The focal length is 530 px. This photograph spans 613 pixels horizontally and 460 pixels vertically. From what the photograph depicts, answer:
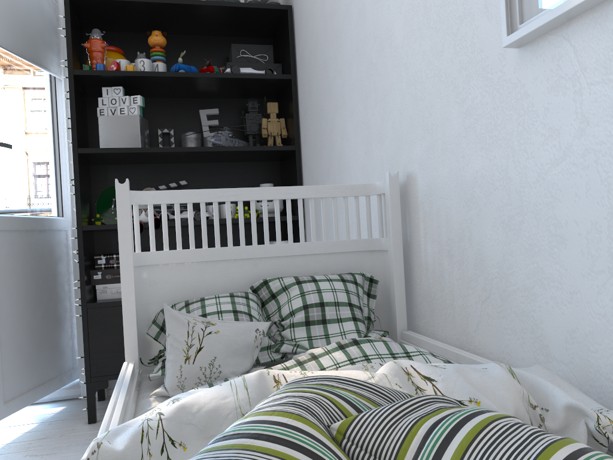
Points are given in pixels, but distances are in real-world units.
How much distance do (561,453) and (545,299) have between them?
531 millimetres

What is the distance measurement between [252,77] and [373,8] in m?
0.89

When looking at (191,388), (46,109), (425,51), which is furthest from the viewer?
(46,109)

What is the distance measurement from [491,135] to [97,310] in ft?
5.47

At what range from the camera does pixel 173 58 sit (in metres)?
2.48

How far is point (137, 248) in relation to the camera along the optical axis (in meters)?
1.25

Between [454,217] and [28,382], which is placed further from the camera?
[28,382]

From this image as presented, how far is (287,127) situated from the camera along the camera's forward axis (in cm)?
242

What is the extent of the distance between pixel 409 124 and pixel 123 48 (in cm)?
168

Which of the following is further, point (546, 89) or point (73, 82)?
point (73, 82)

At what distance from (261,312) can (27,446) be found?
1217 millimetres

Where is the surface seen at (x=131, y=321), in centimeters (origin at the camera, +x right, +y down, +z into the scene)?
(-38, 19, 114)

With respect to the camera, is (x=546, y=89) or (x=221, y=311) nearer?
(x=546, y=89)

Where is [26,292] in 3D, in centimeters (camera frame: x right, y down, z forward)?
(-114, 24, 216)

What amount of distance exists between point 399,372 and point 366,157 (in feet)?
3.38

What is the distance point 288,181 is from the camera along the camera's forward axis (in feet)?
8.06

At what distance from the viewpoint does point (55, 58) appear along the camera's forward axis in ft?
7.99

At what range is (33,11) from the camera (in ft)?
7.51

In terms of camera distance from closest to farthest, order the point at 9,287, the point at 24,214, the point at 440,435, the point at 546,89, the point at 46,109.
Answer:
the point at 440,435 → the point at 546,89 → the point at 9,287 → the point at 24,214 → the point at 46,109

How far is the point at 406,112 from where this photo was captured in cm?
130

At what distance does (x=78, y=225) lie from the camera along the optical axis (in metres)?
2.06

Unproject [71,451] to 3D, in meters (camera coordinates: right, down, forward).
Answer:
(-0.79, 0.73, 1.79)

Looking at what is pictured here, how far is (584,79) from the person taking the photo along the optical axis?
29.5 inches
